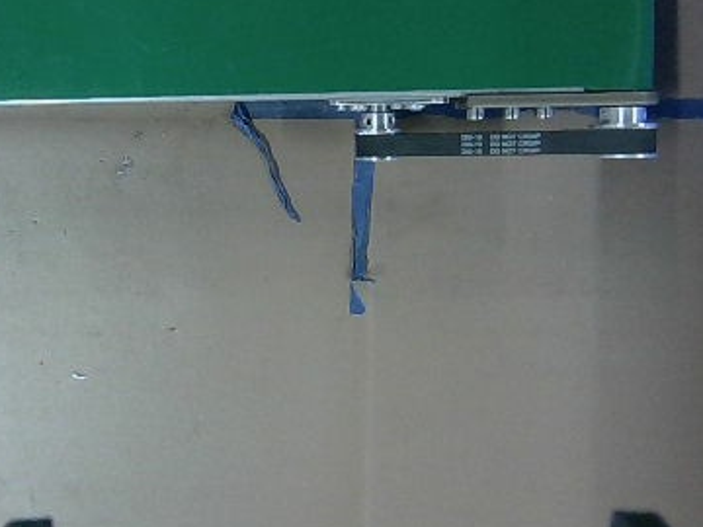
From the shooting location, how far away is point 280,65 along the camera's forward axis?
14.47 inches

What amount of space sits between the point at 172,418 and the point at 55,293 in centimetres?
8.6

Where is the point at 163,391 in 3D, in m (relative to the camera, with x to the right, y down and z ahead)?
(-0.095, 0.064, 0.454)

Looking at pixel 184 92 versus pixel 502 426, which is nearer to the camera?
pixel 184 92

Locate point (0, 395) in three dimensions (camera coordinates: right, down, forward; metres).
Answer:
(-0.176, 0.067, 0.447)

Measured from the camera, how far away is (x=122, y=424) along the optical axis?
1.490 ft

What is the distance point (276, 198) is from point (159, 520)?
0.17 metres

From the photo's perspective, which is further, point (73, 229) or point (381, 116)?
point (73, 229)

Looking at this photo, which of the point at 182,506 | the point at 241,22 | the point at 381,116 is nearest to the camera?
the point at 241,22

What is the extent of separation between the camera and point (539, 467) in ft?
1.56

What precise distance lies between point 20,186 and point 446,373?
9.11 inches

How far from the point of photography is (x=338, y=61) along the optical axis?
370 mm

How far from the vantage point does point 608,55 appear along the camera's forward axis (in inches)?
14.92

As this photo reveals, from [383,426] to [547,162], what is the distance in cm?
15.4

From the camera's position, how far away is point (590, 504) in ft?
1.58

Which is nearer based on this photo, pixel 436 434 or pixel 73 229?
pixel 73 229

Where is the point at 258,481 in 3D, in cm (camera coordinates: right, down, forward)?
(-4.7, 11.0, 46.5)

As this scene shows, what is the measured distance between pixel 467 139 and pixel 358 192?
7.5 centimetres

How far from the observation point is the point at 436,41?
0.37 metres

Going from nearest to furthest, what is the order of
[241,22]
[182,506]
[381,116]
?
[241,22]
[381,116]
[182,506]

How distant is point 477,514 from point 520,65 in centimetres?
23.1

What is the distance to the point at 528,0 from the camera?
374mm

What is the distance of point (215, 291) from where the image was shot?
0.45 m
